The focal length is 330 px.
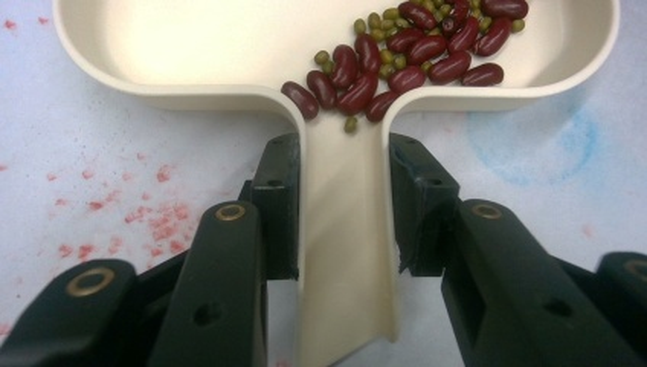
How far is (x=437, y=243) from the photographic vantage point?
0.07 metres

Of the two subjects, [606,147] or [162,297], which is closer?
[162,297]

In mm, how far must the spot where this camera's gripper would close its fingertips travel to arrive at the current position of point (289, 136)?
22

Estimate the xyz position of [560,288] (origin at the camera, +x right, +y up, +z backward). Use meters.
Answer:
(0.035, -0.015, -0.049)

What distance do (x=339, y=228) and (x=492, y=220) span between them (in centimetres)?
4.8

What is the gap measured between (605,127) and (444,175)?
8.8 cm

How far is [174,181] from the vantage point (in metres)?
0.11

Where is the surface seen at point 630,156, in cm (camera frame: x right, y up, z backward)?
(10.8, 1.0, -11.6)

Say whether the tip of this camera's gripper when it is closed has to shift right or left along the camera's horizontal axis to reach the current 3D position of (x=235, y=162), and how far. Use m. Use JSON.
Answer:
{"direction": "left", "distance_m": 0.035}

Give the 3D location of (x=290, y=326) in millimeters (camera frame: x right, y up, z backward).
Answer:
(-10, -43, -100)

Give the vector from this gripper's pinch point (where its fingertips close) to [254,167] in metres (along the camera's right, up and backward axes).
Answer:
(-0.029, 0.001, -0.007)

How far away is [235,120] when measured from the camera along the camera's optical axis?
0.384 ft

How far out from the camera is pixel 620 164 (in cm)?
11.5

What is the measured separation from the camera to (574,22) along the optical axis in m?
0.11

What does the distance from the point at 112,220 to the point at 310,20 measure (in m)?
0.10

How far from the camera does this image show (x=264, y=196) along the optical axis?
68 mm

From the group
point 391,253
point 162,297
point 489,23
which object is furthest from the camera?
point 489,23

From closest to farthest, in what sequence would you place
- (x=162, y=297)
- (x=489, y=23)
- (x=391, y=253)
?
(x=162, y=297)
(x=391, y=253)
(x=489, y=23)

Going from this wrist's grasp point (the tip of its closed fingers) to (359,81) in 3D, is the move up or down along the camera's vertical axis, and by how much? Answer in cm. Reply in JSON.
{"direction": "up", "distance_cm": 2.8}

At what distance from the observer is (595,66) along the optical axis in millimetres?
93

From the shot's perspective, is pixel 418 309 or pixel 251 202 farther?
pixel 418 309

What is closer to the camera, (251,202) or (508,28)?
(251,202)

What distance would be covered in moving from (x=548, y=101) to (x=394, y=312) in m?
0.09

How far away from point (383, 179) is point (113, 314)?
6.9cm

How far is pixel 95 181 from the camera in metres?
0.11

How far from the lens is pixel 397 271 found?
0.303 feet

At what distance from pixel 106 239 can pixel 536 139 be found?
152 millimetres
